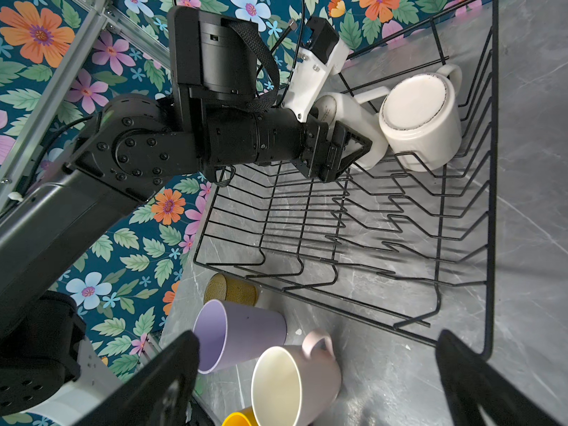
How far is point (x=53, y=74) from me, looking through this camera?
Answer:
About 593 millimetres.
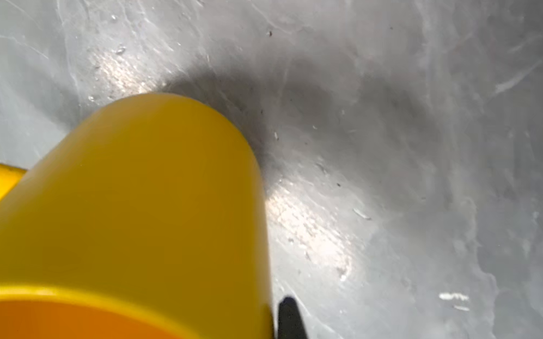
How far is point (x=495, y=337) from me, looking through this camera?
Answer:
About 179 millimetres.
